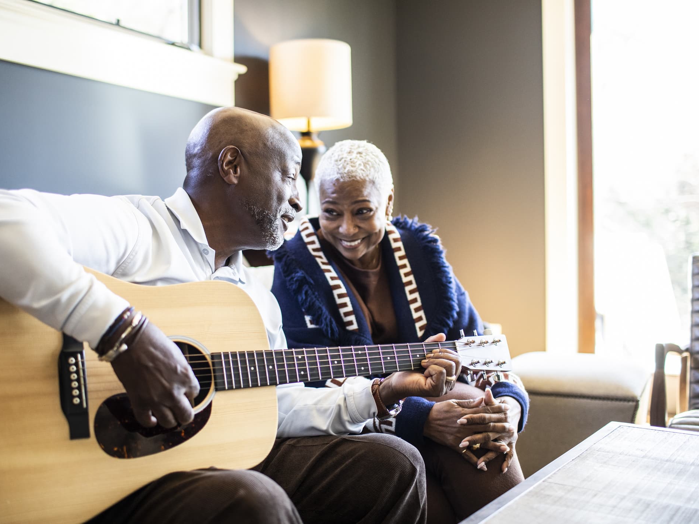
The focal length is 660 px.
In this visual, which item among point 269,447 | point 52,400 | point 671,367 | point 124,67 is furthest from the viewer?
point 671,367

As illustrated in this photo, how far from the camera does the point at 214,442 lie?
1136mm

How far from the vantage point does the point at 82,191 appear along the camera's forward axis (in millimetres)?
2095

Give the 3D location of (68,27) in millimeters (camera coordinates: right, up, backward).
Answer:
(-865, 722, -2020)

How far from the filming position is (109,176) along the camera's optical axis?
7.23ft

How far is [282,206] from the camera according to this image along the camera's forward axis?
4.92 feet

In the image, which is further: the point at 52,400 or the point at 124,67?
the point at 124,67

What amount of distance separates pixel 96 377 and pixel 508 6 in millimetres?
3285

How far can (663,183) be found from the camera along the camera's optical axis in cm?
361

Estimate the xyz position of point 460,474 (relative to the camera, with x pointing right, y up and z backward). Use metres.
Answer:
(0.26, -0.51, -1.56)

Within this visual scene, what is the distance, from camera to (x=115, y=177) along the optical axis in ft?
7.30

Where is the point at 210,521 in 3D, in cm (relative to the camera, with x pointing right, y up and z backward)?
(-20, -38, -96)

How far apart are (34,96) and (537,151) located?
2540 millimetres

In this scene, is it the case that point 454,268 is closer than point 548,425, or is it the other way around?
point 548,425

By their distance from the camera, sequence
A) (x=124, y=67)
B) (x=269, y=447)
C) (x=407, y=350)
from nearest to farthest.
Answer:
1. (x=269, y=447)
2. (x=407, y=350)
3. (x=124, y=67)

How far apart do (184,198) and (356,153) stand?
2.17 ft

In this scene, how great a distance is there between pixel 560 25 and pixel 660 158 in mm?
906

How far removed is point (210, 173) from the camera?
4.80 feet

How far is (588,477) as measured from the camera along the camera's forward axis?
3.95 feet

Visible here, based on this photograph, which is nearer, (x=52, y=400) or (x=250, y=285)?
(x=52, y=400)

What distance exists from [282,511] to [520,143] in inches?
118

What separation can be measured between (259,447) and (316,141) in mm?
1914

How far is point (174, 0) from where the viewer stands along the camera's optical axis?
253 centimetres
